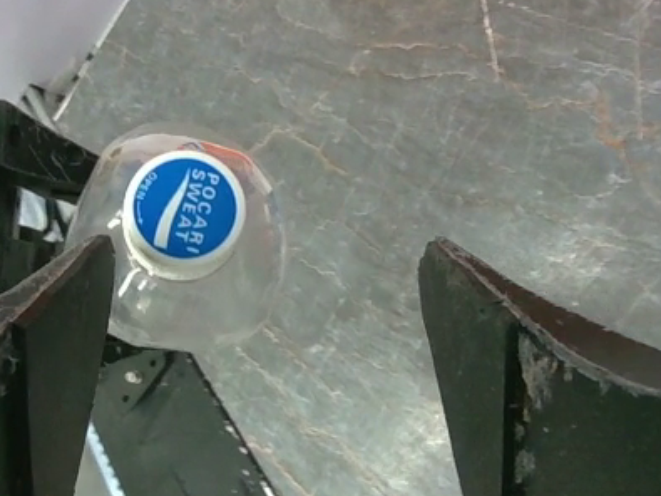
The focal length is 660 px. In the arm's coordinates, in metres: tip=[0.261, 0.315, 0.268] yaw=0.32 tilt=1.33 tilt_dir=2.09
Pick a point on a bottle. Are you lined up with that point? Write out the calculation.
Bottle: pixel (186, 206)
Where the gripper would land if lowered vertically: (573, 348)
Gap right in the image ≈ -0.018 m
Gap up in the image ≈ 0.013 m
Image right, in the arm's axes = (cos(yaw), sin(yaw)) = (cos(0.32), sin(0.32)) = (0.949, 0.315)
Image up, in the arm's axes = (-sin(yaw), cos(yaw)) = (-0.315, 0.949)
Move = gap right · image right + gap up · image up = -0.018 · (0.949, 0.315) + 0.013 · (-0.315, 0.949) = (-0.021, 0.007) m
Target = tip + move = (0.261, 0.315) + (-0.021, 0.007) = (0.240, 0.322) m
Length of the move = √((-0.021)² + 0.007²) = 0.022 m
Lined up (within 0.02 m)? 0.022 ≥ 0.02, so no
